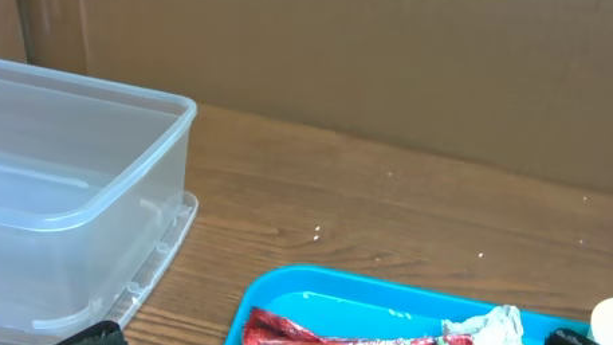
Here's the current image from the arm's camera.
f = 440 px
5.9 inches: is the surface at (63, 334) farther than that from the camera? Yes
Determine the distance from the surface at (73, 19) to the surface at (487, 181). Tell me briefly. It comes to 23.7 inches.
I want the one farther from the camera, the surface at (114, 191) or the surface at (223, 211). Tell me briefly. The surface at (223, 211) is deeper.
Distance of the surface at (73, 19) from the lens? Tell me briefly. Close to 24.7 inches.
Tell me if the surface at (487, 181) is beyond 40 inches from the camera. No
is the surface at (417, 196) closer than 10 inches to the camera No
